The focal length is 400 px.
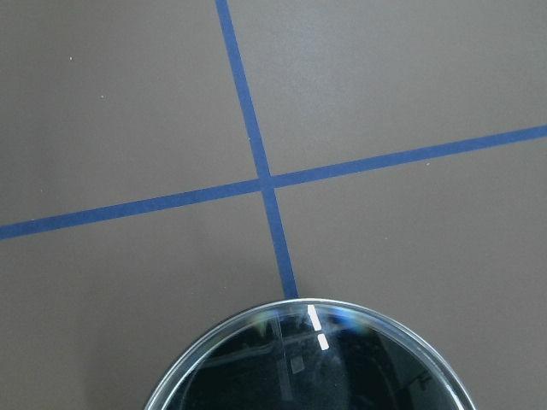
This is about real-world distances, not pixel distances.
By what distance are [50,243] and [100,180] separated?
2.21 inches

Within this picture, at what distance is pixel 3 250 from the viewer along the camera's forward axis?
28.1 cm

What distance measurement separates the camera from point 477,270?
306 mm

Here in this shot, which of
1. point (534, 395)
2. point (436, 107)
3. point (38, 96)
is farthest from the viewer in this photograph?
point (436, 107)

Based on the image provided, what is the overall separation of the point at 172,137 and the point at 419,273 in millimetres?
218

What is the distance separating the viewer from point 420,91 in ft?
1.11

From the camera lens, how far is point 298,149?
318 mm

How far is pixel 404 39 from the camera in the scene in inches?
13.82

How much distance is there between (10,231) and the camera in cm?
28.4

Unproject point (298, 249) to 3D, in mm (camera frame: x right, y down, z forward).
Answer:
(19, 33, 298)

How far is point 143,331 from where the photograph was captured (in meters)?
0.28

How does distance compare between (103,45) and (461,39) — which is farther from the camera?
(461,39)

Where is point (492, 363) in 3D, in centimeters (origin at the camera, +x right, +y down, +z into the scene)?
(16.1, 11.5, 29.0)

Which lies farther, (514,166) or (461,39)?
(461,39)

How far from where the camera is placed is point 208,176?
0.31m

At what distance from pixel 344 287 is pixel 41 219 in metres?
0.23

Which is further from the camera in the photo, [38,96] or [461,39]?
[461,39]

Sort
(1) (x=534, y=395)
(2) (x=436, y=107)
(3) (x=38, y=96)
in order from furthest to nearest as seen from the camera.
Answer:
(2) (x=436, y=107) → (3) (x=38, y=96) → (1) (x=534, y=395)

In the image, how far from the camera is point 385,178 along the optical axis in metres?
0.32

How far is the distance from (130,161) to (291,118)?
131mm

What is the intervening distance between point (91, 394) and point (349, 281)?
0.19 metres

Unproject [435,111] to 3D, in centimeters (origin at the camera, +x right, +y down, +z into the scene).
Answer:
(13.7, -8.1, 33.6)

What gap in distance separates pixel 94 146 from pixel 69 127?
0.99 inches
